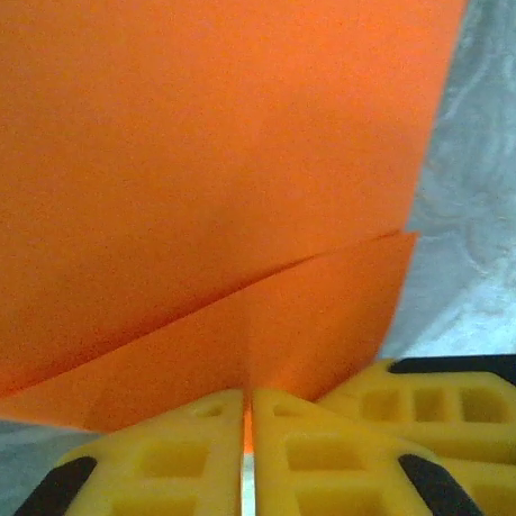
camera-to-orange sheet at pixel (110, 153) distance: 57 millimeters
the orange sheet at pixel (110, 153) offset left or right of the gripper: left by 18 millimeters
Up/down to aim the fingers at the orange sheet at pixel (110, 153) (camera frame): up
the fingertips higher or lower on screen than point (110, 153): lower
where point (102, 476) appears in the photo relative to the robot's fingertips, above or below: below
